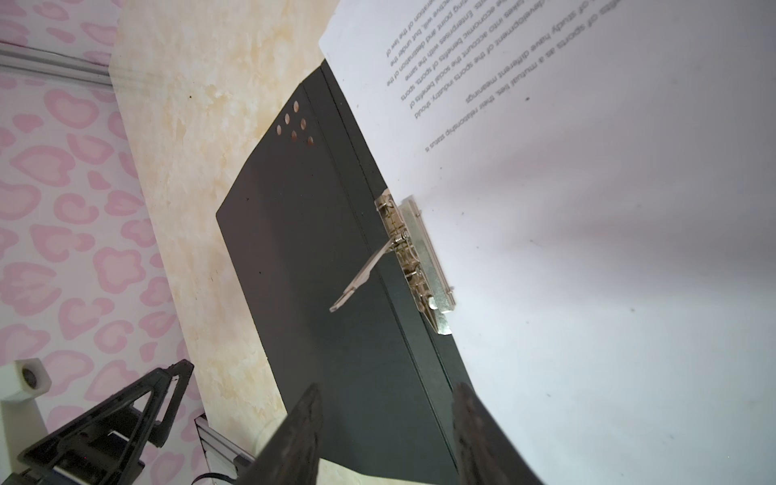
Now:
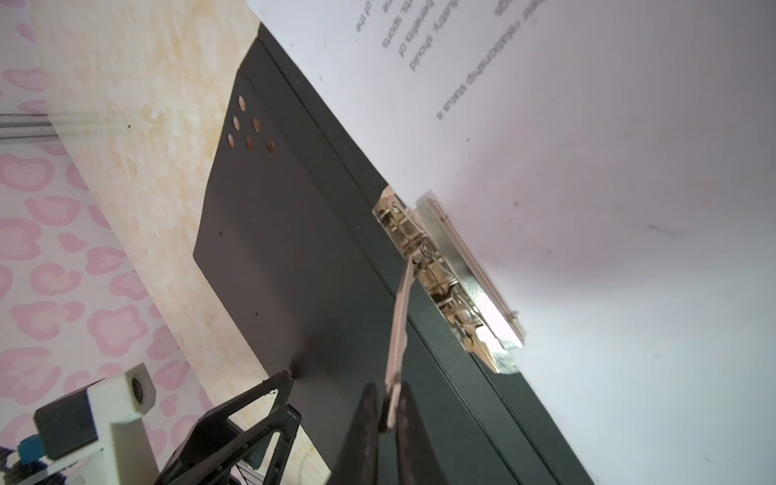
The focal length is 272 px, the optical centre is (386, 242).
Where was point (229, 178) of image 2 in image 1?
[269, 157]
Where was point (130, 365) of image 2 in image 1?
[122, 305]
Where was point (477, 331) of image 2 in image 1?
[428, 300]
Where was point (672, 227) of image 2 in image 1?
[541, 242]
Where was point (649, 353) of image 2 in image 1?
[525, 321]
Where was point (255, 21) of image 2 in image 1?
[321, 56]
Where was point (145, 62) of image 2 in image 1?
[223, 54]
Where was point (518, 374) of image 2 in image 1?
[450, 335]
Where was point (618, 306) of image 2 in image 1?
[512, 288]
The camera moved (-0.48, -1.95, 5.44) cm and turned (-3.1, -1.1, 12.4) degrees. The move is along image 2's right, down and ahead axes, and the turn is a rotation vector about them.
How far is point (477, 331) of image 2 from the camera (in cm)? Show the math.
Same point in image 1: (428, 300)
Lens distortion: small
Corrected for the turn = (428, 300) rotated by (3.1, 1.1, -12.4) degrees = (443, 274)
Disparity in y = 274 - 331 = -57 px
Pixels from centre = 274 - 242 = 32 px
Depth = (focal length · move down - pixels from centre · move ahead) / disparity = (272 · (-1.95) - 32 · 5.44) / (-57) = (-530.4 - 174.08) / (-57) = -704.48 / (-57) = 12.4 cm
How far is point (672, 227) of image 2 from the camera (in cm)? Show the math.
Same point in image 1: (541, 242)
Lens distortion: small
Corrected for the turn = (541, 242) rotated by (3.1, 1.1, -12.4) degrees = (543, 193)
Disparity in x = 543 - 672 = -129 px
Pixels from centre = 543 - 386 = 157 px
Depth = (focal length · move right - pixels from centre · move ahead) / disparity = (272 · (-0.48) - 157 · 5.44) / (-129) = (-130.56 - 854.08) / (-129) = -984.64 / (-129) = 7.6 cm
